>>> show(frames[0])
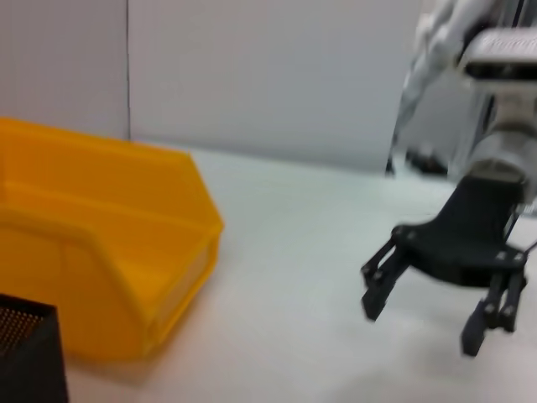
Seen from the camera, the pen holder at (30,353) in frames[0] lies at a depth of 23 cm.
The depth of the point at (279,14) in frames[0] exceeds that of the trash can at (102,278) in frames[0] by 37 cm.
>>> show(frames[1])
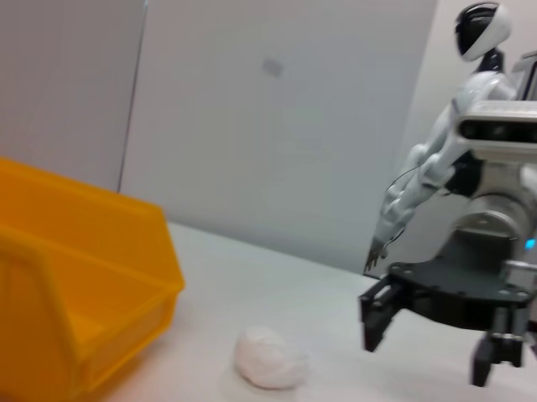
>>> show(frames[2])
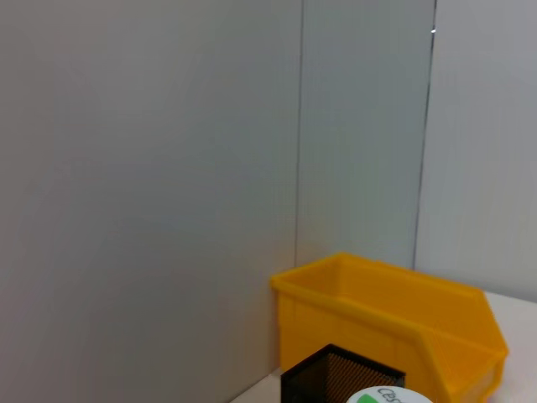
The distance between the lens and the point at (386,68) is 74 cm.
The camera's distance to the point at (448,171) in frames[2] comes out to 88 cm.
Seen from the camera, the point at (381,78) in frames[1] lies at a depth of 69 cm.
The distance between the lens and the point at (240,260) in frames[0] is 50 cm.
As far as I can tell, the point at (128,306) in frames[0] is 32 cm from the camera.
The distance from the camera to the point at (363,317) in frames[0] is 43 cm.
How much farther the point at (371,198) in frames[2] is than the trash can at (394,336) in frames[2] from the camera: 29 cm.
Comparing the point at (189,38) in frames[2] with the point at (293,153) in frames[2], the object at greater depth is the point at (293,153) in frames[2].
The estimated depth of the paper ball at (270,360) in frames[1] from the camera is 41 cm.
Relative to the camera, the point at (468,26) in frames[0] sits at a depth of 166 cm.
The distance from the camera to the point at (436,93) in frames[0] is 214 cm.
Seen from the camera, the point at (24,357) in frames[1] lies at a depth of 32 cm.
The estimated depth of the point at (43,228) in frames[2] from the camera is 36 cm.
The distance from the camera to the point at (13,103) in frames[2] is 33 cm.
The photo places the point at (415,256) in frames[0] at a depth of 35 cm.
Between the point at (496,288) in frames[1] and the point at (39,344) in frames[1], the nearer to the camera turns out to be the point at (39,344) in frames[1].
